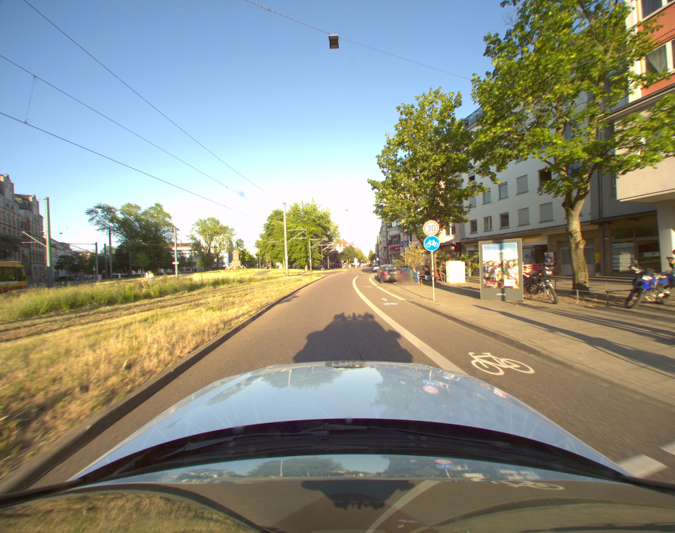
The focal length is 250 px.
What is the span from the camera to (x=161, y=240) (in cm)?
7221

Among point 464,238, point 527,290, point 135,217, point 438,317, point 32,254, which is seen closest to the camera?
point 438,317

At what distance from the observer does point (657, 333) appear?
4.86 meters

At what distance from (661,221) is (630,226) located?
5720 millimetres

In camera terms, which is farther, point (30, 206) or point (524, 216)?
point (30, 206)

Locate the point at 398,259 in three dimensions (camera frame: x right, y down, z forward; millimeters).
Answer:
(6205, -580, 27630)

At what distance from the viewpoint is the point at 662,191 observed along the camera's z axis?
10526mm

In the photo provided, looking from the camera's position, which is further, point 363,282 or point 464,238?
point 464,238

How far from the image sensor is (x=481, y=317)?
6.66 metres

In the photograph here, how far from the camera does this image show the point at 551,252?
67.8 ft

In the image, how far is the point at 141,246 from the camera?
224 feet

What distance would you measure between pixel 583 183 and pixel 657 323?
17.9 feet

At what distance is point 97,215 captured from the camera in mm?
61020

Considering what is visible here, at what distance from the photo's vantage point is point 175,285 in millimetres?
16560

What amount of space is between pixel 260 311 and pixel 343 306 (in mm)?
2969

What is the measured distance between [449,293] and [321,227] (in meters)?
45.1

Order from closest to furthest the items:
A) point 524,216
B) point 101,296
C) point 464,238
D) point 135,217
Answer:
1. point 101,296
2. point 524,216
3. point 464,238
4. point 135,217

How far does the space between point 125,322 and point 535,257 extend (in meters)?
27.3

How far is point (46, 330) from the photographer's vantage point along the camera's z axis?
21.8ft

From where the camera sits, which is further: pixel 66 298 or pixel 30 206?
pixel 30 206

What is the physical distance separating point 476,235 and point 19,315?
3324cm

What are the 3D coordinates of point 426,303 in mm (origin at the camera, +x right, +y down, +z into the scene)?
(3071, 1374, 9183)

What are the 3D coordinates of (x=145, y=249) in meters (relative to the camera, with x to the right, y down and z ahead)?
(-54.24, -4.33, 69.79)
